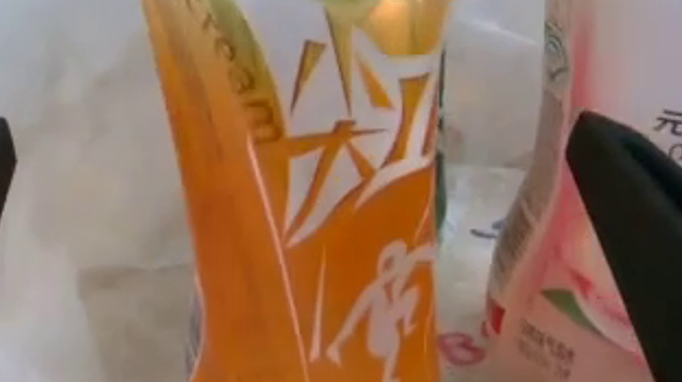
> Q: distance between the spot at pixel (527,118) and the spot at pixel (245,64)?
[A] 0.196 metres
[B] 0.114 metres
A
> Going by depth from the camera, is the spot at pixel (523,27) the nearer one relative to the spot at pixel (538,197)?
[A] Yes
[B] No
B
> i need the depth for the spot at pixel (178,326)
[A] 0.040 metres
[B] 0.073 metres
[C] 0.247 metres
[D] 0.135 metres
C
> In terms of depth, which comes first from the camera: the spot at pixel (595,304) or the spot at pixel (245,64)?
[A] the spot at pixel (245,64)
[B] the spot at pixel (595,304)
A
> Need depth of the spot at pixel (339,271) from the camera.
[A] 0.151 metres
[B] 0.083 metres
A
